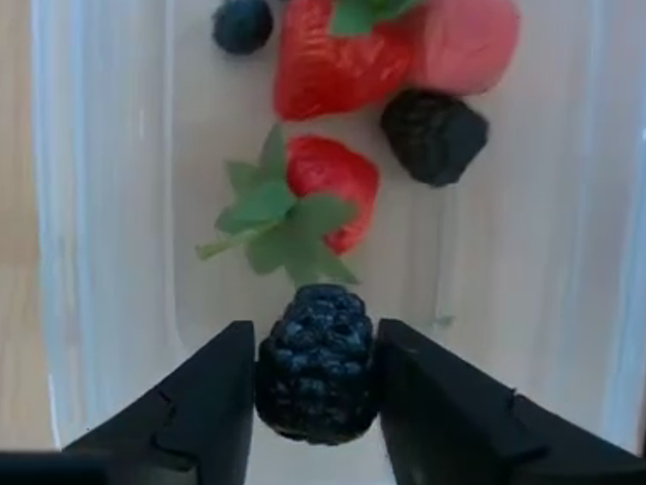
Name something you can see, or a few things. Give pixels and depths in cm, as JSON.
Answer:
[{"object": "small strawberry", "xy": [317, 185], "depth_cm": 13.8}, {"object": "blackberry", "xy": [316, 362], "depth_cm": 9.1}]

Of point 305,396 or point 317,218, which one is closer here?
point 305,396

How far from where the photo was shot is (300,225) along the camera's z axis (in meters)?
0.141

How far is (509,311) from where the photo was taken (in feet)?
0.583

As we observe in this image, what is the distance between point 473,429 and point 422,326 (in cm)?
10.6

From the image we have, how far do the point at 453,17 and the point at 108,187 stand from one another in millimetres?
94

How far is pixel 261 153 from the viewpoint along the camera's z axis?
0.490 ft

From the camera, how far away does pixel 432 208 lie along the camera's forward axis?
16.7 cm

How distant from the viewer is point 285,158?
5.59 inches

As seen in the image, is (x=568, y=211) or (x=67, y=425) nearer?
(x=67, y=425)

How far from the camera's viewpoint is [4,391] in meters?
0.141

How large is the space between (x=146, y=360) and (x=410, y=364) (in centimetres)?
9.2

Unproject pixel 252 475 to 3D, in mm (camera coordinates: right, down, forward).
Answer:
(-21, 69, 162)

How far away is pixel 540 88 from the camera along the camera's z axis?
17.1 centimetres

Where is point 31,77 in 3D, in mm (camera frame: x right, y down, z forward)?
(-74, -42, 133)

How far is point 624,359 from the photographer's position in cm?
19.1

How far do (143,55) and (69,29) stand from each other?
0.063ft

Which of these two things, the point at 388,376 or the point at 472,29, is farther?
the point at 472,29
